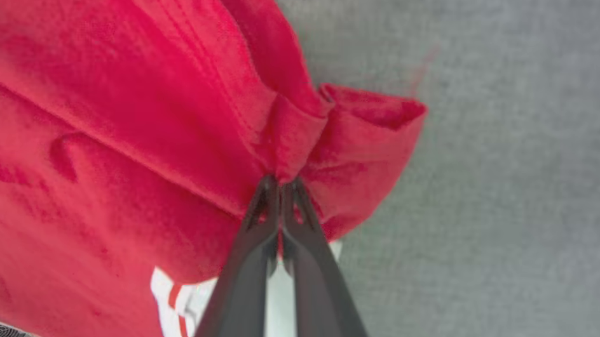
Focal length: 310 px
Seen from the camera, the surface at (70, 78) lies at a depth of 4.3 inches.
The estimated distance from the surface at (531, 312) to the surface at (347, 159) is 4.8 inches.
In camera coordinates, the surface at (347, 159) has a depth of 4.3 inches.
The surface at (574, 183) and the surface at (67, 332) are 10.8 inches apart.
The surface at (121, 95) is at a depth of 4.4 inches.
The 3D distance between the surface at (70, 78) and the surface at (471, 317) comes to 7.9 inches.
From the lens, the surface at (574, 183) is about 4.8 inches away.
